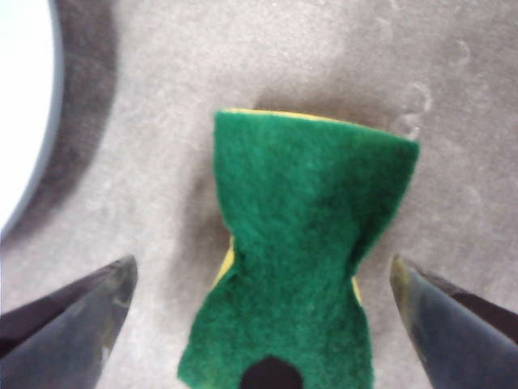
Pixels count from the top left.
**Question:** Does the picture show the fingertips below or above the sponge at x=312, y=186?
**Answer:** Below.

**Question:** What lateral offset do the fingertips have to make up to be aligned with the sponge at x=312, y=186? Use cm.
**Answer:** 1.5 centimetres right.

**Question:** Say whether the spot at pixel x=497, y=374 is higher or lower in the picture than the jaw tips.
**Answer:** Lower.

